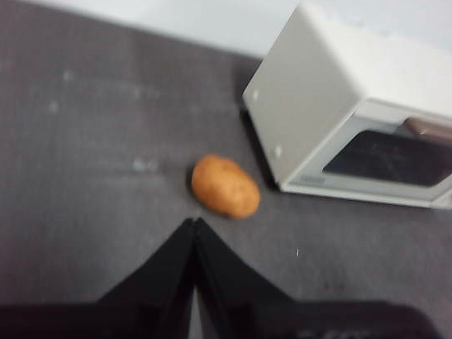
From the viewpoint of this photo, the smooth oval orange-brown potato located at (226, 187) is 17.8 in away.
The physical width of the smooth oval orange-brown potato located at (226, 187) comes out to 3.6 in.
